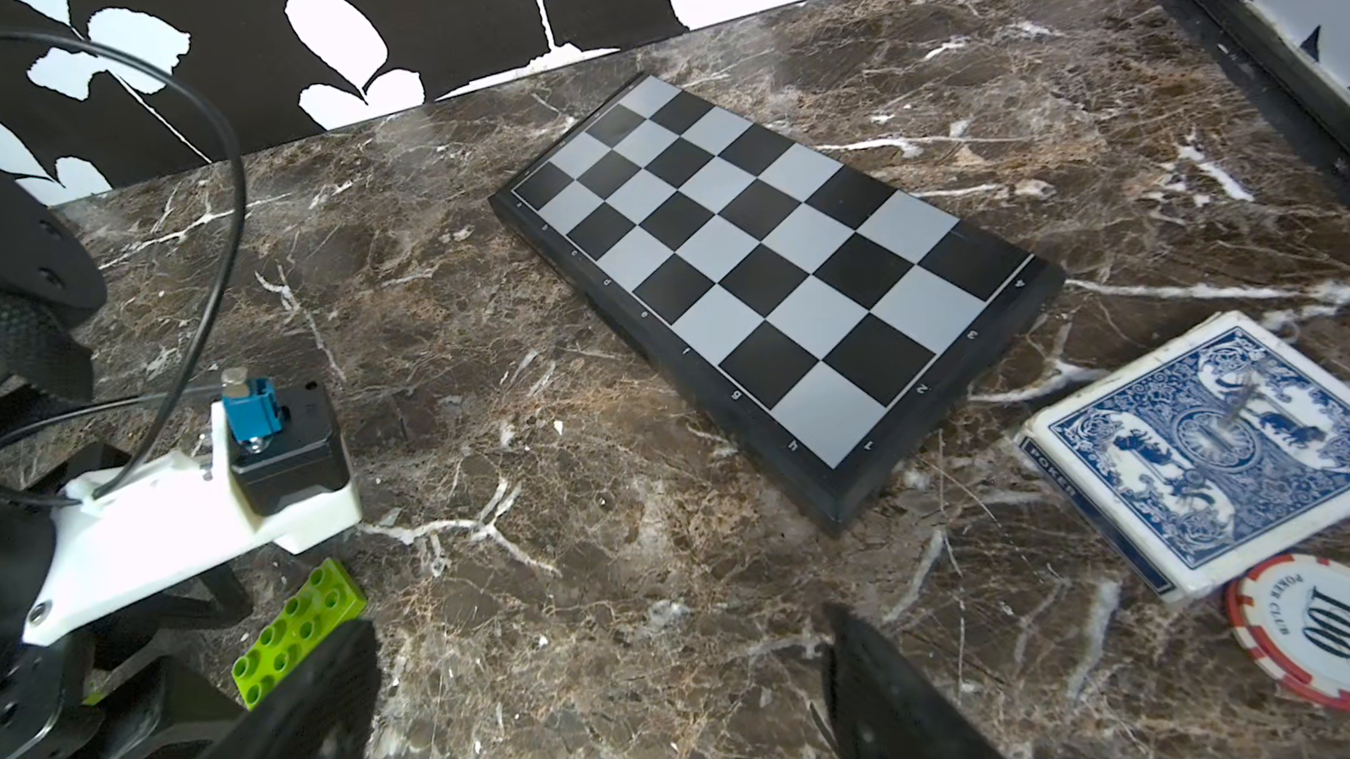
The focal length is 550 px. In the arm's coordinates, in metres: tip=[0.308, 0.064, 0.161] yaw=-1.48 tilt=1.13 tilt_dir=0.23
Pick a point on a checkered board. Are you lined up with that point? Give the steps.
Checkered board: pixel (776, 281)
Where the gripper would land if lowered straight down: (714, 716)
Gap right in the picture ≈ 0.056 m
Gap up in the picture ≈ 0.165 m
Picture right, in the arm's axes = (cos(yaw), sin(yaw)) = (cos(-1.48), sin(-1.48)) = (0.091, -0.996)
Picture up, in the arm's axes = (-sin(yaw), cos(yaw)) = (0.996, 0.091)
Move = gap right * picture right + gap up * picture up = 0.056 * (0.091, -0.996) + 0.165 * (0.996, 0.091) = (0.169, -0.041) m
Goal = tip + move = (0.308, 0.064) + (0.169, -0.041) = (0.477, 0.023) m
Length of the move = sqrt(0.169^2 + (-0.041)^2) = 0.174 m
Lined up (within 0.02 m)? 0.174 >= 0.02, so no
